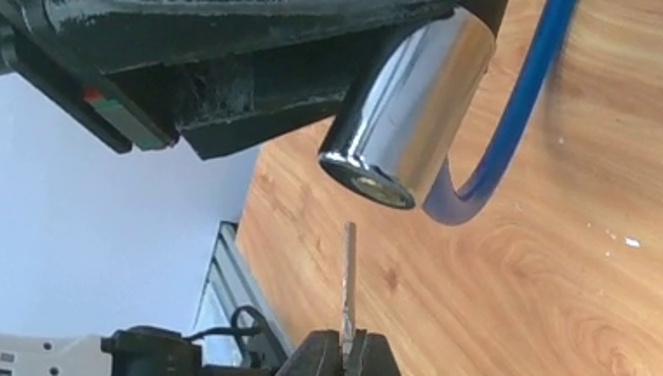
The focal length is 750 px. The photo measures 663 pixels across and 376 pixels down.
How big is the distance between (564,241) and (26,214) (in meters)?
0.620

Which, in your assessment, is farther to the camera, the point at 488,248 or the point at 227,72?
the point at 488,248

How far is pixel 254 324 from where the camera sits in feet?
2.176

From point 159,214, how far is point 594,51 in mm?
591

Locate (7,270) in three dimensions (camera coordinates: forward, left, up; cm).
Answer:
(79.8, 34.1, -8.8)

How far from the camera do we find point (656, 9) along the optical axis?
12.13 inches

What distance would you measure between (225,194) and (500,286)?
0.527 m

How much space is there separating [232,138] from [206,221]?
0.670m

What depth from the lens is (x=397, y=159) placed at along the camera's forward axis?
14.6cm

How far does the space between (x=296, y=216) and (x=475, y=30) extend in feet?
1.644

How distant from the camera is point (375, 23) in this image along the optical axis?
0.502ft

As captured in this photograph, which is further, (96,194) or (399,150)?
(96,194)

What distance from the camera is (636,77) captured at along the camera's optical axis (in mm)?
311

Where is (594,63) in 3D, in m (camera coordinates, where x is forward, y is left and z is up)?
(0.336, -0.118, 0.055)

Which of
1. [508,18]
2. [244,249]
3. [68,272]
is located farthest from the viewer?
[68,272]

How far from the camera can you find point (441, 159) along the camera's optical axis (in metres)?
0.152

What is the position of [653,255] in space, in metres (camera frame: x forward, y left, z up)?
(0.281, -0.124, -0.026)

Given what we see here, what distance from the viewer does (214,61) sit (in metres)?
0.188

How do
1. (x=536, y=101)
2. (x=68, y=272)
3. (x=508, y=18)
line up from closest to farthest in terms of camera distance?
1. (x=536, y=101)
2. (x=508, y=18)
3. (x=68, y=272)

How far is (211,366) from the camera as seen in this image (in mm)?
569

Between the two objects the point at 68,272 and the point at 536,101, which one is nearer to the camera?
the point at 536,101

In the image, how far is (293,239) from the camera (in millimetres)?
648

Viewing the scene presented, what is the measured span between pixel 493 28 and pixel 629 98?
0.181 metres
